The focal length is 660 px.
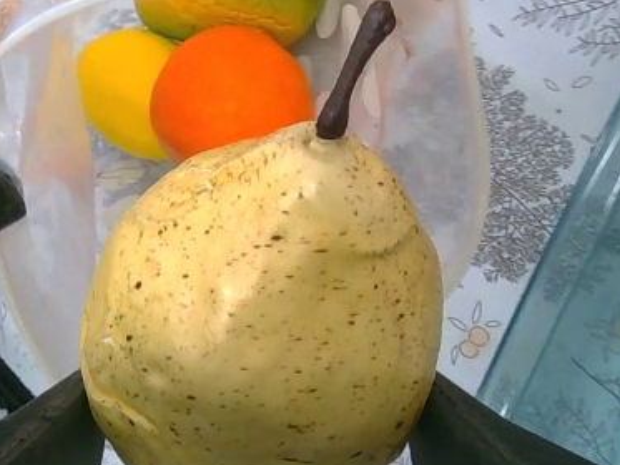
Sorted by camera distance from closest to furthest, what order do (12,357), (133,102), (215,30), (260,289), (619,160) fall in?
(260,289)
(619,160)
(215,30)
(133,102)
(12,357)

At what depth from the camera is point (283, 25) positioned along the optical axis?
319 millimetres

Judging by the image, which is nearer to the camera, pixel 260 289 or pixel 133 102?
pixel 260 289

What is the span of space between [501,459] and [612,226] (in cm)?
22.3

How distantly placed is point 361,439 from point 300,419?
13 mm

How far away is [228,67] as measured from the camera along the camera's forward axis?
0.290 meters

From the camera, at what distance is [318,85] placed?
35.7 centimetres

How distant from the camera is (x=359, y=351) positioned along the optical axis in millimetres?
105

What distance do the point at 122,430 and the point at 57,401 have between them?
0.52 inches

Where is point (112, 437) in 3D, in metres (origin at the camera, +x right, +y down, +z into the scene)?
(-0.037, 0.038, 0.116)

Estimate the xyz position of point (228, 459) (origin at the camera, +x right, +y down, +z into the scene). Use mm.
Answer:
(-14, 38, 107)

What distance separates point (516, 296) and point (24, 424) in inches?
9.73

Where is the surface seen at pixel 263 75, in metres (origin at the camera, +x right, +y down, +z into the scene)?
(-0.021, -0.068, 0.293)

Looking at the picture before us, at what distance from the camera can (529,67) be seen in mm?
307

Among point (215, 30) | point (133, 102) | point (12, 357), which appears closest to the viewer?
point (215, 30)

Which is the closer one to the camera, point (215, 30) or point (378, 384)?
point (378, 384)

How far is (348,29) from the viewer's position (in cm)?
34.8

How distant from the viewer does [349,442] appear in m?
0.109

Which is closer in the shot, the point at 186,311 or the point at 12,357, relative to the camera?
the point at 186,311

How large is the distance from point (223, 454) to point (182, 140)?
0.212 meters

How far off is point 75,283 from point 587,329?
0.706 ft

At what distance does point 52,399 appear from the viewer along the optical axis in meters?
0.114

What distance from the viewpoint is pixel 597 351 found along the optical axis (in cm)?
28.6
